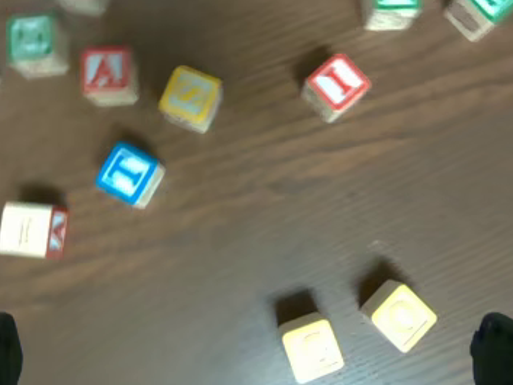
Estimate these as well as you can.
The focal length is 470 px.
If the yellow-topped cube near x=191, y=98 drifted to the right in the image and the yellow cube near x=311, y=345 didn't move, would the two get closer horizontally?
yes
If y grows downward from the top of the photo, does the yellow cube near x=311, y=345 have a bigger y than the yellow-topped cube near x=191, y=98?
yes
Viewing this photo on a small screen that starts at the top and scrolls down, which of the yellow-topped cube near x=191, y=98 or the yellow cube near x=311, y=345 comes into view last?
the yellow cube
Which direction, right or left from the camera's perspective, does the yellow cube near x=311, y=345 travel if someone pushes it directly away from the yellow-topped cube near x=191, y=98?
right
